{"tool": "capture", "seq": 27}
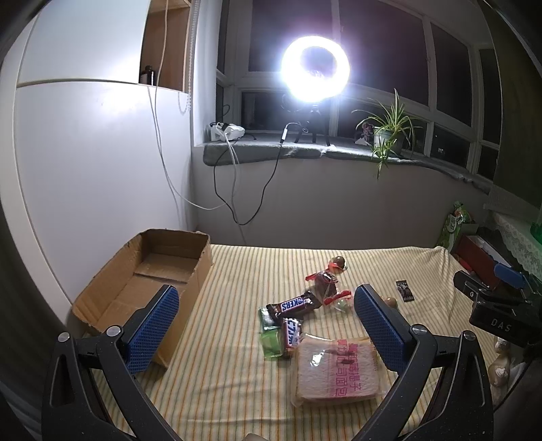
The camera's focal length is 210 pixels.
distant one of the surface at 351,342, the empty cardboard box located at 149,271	the empty cardboard box located at 149,271
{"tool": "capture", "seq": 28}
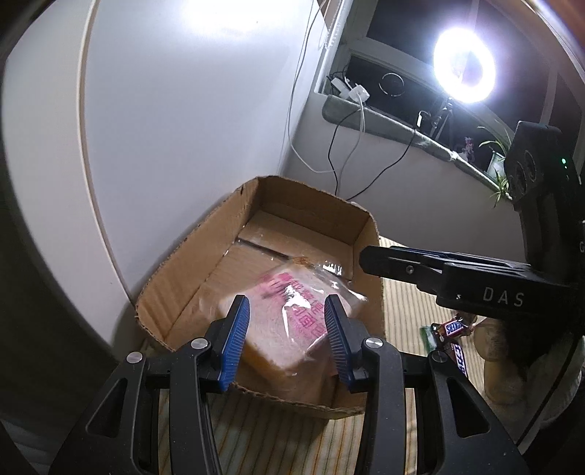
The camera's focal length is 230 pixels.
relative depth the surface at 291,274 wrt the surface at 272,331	4.6 cm
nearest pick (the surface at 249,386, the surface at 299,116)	the surface at 249,386
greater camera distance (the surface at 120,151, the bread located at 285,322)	the bread located at 285,322
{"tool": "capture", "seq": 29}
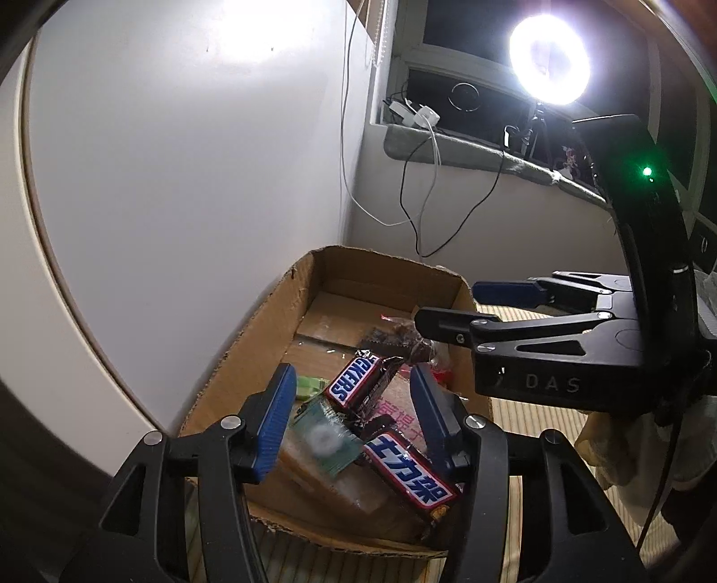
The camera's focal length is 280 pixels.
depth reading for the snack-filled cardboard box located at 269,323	21.8 cm
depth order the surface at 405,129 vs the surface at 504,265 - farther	the surface at 504,265
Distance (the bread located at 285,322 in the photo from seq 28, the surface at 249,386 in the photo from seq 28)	6.2 cm
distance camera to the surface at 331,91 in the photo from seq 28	63.6 cm
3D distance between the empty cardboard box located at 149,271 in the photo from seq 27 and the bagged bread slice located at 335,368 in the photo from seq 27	37.1 cm
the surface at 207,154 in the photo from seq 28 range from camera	18.8 cm
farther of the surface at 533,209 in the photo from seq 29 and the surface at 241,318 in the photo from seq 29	the surface at 533,209 in the photo from seq 29
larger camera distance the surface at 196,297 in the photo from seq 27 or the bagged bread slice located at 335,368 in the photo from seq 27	the surface at 196,297 in the photo from seq 27
